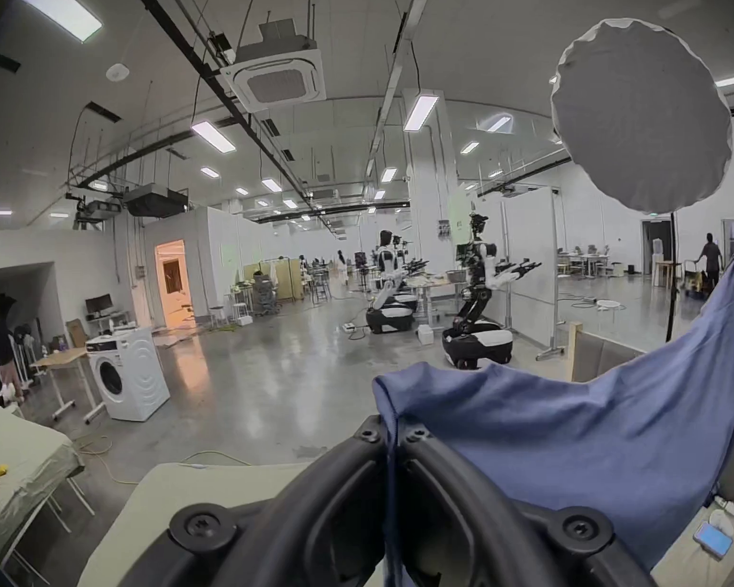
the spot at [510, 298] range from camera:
325.7 cm
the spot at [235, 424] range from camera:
201.6 cm
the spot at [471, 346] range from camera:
241.8 cm
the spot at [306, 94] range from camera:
267.6 cm
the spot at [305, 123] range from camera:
598.9 cm
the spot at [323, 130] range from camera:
608.8 cm
